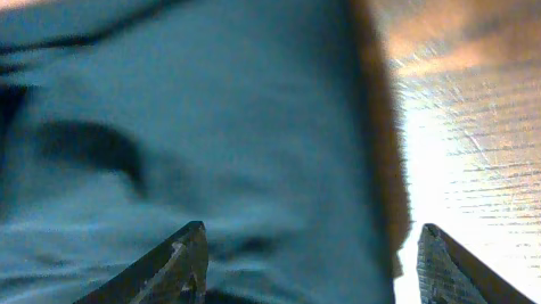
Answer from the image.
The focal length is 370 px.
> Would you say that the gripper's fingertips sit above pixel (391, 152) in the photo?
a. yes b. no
b.
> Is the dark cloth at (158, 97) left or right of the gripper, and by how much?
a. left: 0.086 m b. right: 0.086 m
a.
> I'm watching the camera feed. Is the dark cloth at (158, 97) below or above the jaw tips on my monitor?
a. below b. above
b.
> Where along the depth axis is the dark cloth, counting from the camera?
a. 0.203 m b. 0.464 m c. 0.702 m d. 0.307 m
a.
